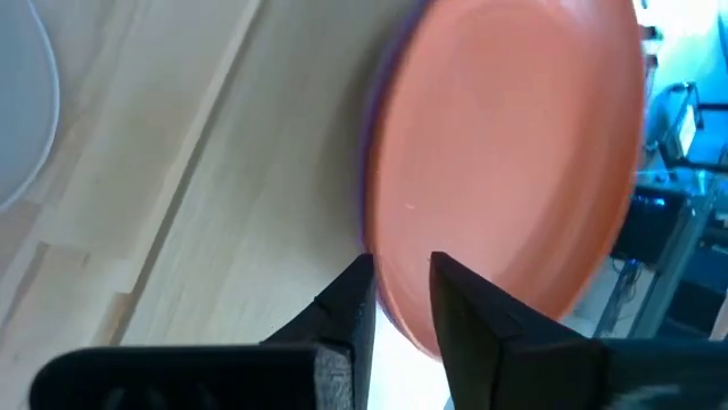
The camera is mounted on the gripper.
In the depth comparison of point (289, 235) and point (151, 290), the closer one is point (151, 290).
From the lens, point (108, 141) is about 0.224 m away.
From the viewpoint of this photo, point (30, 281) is 0.218 m away.
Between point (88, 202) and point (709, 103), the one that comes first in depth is point (88, 202).
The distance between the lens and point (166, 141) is 0.242 m.
